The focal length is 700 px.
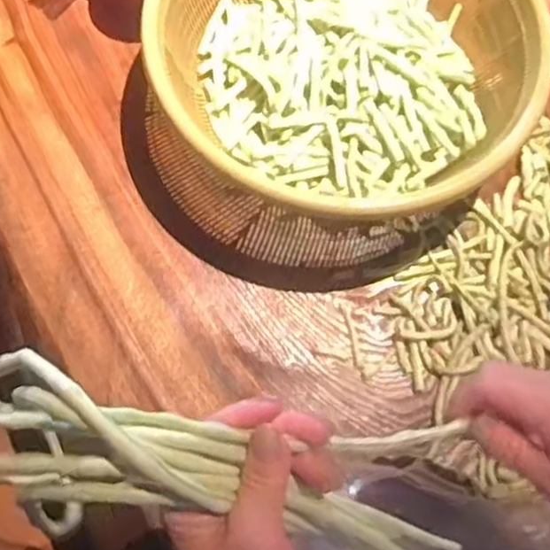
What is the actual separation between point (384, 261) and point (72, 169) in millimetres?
291

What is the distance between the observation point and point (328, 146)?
0.590m

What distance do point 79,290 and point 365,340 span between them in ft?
0.804

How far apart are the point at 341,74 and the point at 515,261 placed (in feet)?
0.713

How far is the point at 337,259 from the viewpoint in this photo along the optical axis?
2.019ft

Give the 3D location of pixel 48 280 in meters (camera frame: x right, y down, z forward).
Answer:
(-0.194, 0.005, 0.586)

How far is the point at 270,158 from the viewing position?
23.63 inches

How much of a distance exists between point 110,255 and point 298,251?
16.5 cm

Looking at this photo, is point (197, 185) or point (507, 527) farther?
point (197, 185)

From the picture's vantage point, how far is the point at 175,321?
0.591 metres

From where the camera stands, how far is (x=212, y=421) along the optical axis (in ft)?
1.094

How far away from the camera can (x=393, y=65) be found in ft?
1.919

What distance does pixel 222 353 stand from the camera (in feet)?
1.930

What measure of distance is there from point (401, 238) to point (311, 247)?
3.11 inches

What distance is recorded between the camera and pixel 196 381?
58.1cm

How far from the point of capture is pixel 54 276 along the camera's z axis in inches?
23.14

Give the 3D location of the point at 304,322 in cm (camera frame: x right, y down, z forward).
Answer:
(2.4, 3.9, 60.1)

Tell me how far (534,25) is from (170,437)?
44.5cm

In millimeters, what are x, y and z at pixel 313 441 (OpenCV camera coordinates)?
(18, 80, 353)
